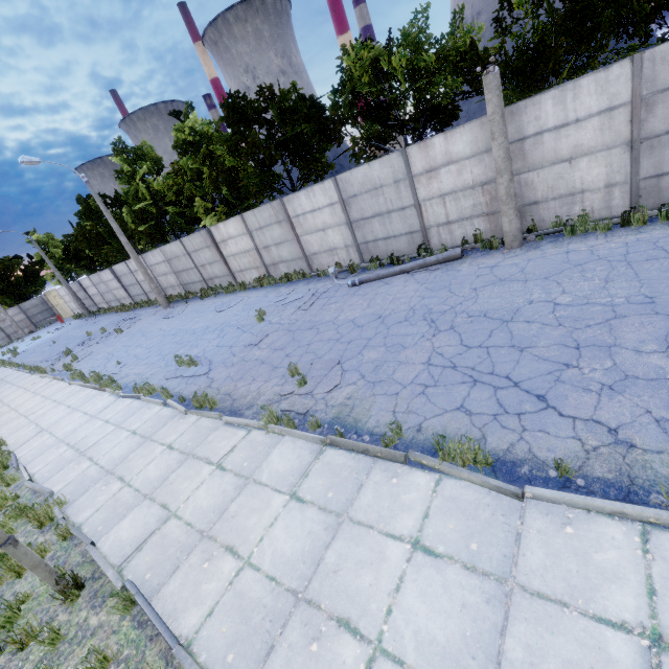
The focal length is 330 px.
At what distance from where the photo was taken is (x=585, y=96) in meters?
8.44

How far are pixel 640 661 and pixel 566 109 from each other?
11.1 metres

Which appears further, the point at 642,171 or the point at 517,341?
the point at 642,171

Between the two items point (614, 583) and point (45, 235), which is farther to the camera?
point (45, 235)

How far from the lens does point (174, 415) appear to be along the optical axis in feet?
28.9

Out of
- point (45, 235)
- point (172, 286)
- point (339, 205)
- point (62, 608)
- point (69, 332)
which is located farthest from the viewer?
point (45, 235)

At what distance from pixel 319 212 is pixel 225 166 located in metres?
10.0

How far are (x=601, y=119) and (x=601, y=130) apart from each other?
0.24 meters

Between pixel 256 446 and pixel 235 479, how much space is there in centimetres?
72

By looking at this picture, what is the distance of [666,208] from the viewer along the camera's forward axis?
28.0 ft

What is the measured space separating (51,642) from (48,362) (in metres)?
23.1

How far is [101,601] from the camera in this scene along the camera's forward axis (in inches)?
184

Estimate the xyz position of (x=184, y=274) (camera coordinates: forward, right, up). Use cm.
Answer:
(2280, -1022, 410)

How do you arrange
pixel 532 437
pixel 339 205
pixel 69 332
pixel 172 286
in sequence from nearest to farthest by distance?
pixel 532 437 → pixel 339 205 → pixel 172 286 → pixel 69 332

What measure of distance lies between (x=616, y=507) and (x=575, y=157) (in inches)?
377

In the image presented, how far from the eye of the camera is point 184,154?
22.5 metres

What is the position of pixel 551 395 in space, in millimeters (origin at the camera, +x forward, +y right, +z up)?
(4953, 3212, -905)

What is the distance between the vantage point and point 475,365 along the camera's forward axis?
20.2 ft

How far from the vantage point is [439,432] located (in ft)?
16.8

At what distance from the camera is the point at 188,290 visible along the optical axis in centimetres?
2373

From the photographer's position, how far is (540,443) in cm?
435

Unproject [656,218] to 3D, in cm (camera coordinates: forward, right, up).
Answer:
(855, 824, 295)

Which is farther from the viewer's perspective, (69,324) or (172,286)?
(69,324)
